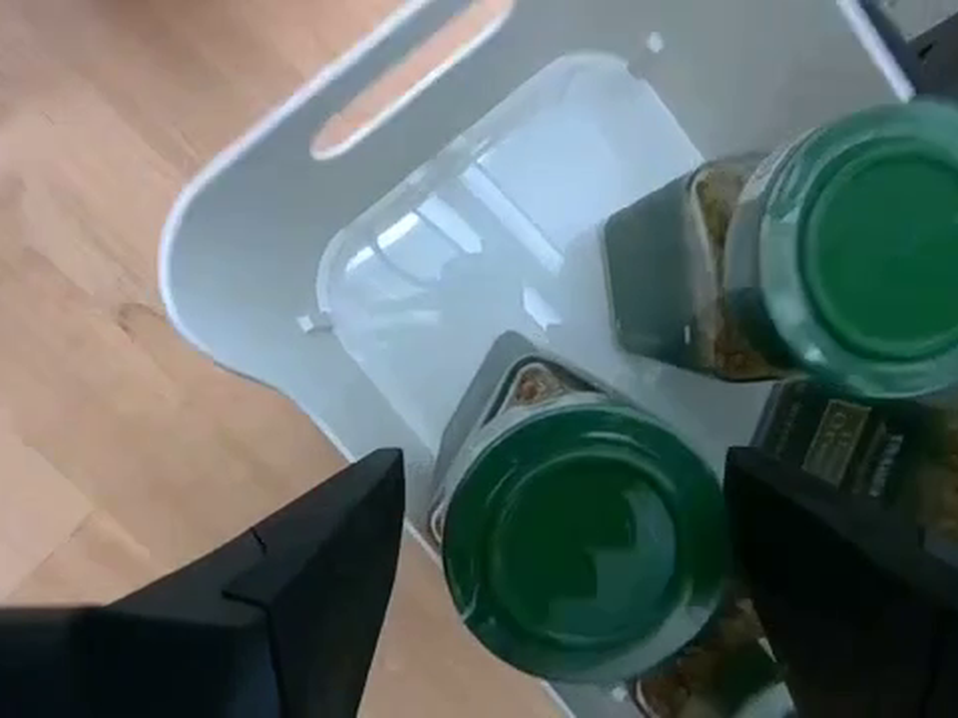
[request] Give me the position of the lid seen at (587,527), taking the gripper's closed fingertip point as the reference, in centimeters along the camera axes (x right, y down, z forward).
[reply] [0.2, 0.6, -1.4]
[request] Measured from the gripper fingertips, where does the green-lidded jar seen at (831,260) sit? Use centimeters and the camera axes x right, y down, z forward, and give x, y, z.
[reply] [3.6, -3.3, -1.7]
